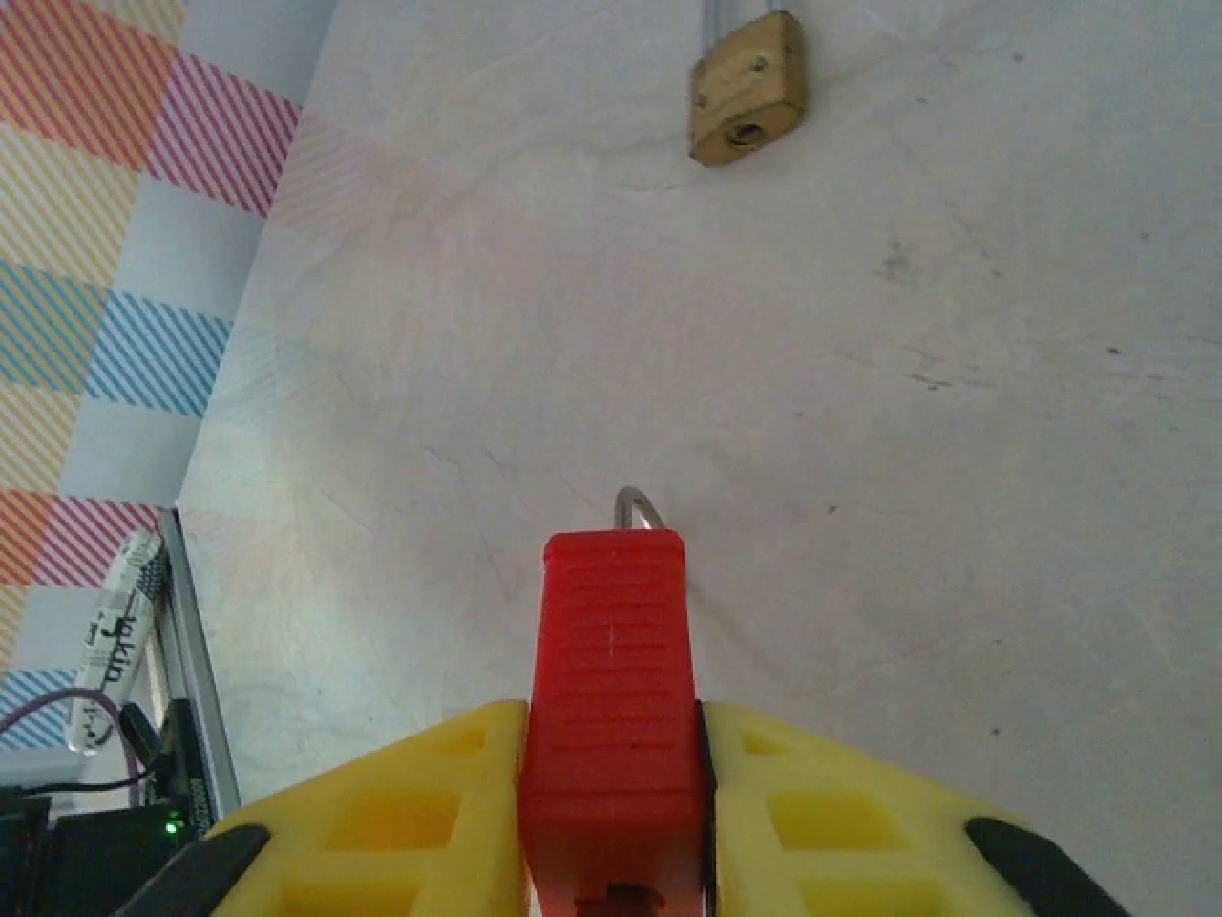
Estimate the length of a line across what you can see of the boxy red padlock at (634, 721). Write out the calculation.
True span ≈ 1.9 cm
Opposite edges: (529, 721), (697, 721)
Span in the image = 697 − 529 = 168 px
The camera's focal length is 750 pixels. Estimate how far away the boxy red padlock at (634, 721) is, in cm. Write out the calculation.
Distance from the camera = focal length × true span / span in the image = 750 × 1.9 / 168 = 8.5 cm
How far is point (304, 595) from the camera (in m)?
0.362
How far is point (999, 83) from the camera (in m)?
0.144
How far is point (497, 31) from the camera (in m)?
0.309
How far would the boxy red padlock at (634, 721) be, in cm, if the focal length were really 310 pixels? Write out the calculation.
Distance from the camera = focal length × true span / span in the image = 310 × 1.9 / 168 = 3.5 cm
